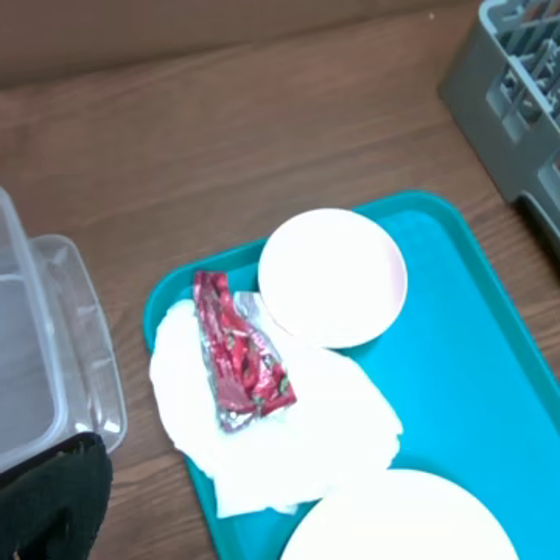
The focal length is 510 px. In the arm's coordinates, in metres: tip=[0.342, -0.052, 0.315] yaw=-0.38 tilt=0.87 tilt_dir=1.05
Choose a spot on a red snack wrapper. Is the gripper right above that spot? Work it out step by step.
Red snack wrapper: at (249, 381)
Where the gripper would land: (283, 484)
Gap right in the picture ≈ -0.030 m
Gap up in the picture ≈ 0.073 m
Picture right, in the arm's axes = (cos(yaw), sin(yaw)) = (cos(-0.38), sin(-0.38)) = (0.929, -0.371)
Picture up, in the arm's axes = (-sin(yaw), cos(yaw)) = (0.371, 0.929)
Move = gap right * picture right + gap up * picture up = -0.030 * (0.929, -0.371) + 0.073 * (0.371, 0.929) = (-0.001, 0.079) m
Goal = tip + move = (0.342, -0.052) + (-0.001, 0.079) = (0.341, 0.027) m
Length of the move = sqrt((-0.001)^2 + 0.079^2) = 0.079 m
Lined up (within 0.02 m)? 0.079 >= 0.02, so no
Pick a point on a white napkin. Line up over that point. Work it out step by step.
White napkin: at (325, 442)
Where the gripper would land: (283, 484)
Gap right in the picture ≈ 0.031 m
Gap up in the picture ≈ 0.031 m
Picture right, in the arm's axes = (cos(yaw), sin(yaw)) = (cos(-0.38), sin(-0.38)) = (0.929, -0.371)
Picture up, in the arm's axes = (-sin(yaw), cos(yaw)) = (0.371, 0.929)
Move = gap right * picture right + gap up * picture up = 0.031 * (0.929, -0.371) + 0.031 * (0.371, 0.929) = (0.040, 0.017) m
Goal = tip + move = (0.342, -0.052) + (0.040, 0.017) = (0.382, -0.035) m
Length of the move = sqrt(0.040^2 + 0.017^2) = 0.043 m
Lined up before moving (within 0.02 m)? 0.043 >= 0.02, so no
